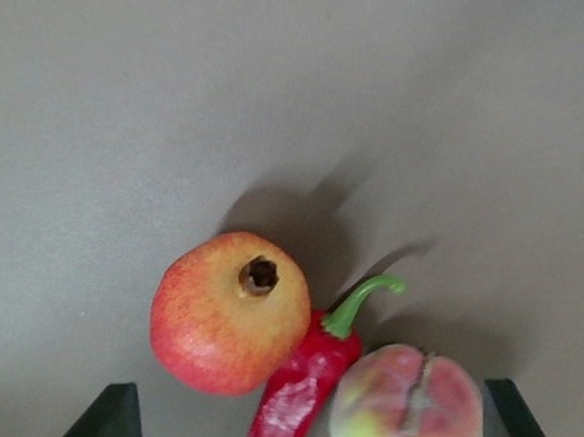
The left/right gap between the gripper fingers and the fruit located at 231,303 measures 4 cm to the left.
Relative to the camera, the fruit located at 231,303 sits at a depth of 26 cm.
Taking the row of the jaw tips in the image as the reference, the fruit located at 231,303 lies above it.
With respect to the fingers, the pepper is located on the left.
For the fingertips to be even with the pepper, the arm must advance 14 cm.
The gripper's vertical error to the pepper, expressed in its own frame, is 7 cm down.
